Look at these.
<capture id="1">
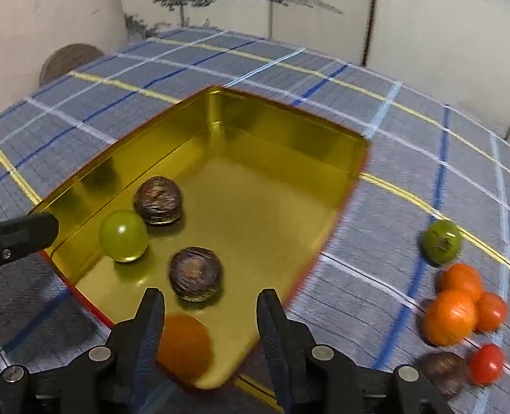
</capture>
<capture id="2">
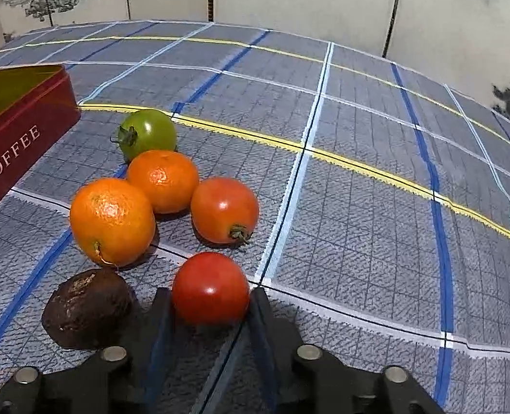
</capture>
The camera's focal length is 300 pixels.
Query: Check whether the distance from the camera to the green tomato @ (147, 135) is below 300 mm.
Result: yes
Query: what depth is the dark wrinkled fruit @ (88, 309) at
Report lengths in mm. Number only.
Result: 89
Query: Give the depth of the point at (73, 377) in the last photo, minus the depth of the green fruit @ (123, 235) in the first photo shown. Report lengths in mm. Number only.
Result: -121
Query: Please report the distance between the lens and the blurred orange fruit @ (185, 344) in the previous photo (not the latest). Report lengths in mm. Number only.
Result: 167
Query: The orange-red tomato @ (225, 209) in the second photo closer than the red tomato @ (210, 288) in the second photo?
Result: no
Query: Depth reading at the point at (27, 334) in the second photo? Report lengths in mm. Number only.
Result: 97
